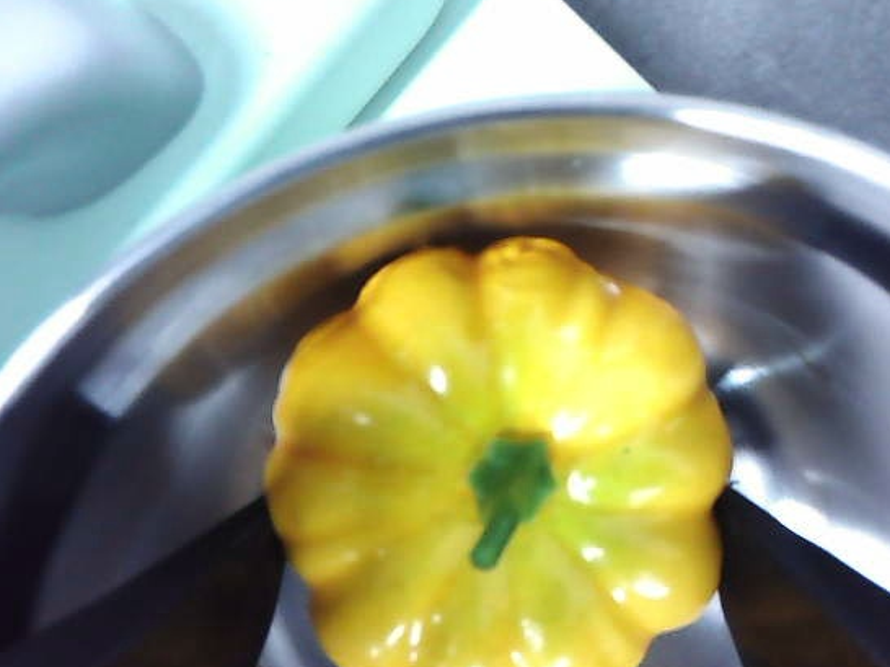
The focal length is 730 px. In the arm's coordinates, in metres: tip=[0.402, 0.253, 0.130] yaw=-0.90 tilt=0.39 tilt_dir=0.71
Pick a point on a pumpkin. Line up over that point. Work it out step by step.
Pumpkin: pixel (507, 477)
Spot straight below the gripper: (501, 513)
Offset right in the picture ≈ 0.001 m
Offset up in the picture ≈ 0.011 m
Picture right, in the arm's axes = (cos(yaw), sin(yaw)) = (cos(-0.90), sin(-0.90)) = (0.622, -0.783)
Picture up, in the arm's axes = (-sin(yaw), cos(yaw)) = (0.783, 0.622)
Move = offset right × picture right + offset up × picture up = 0.001 × (0.622, -0.783) + 0.011 × (0.783, 0.622) = (0.009, 0.006) m
Target = tip + move = (0.402, 0.253) + (0.009, 0.006) = (0.411, 0.259) m
Distance to move = √(0.009² + 0.006²) = 0.011 m
Already lined up (within 0.02 m)? 0.011 < 0.02, so yes
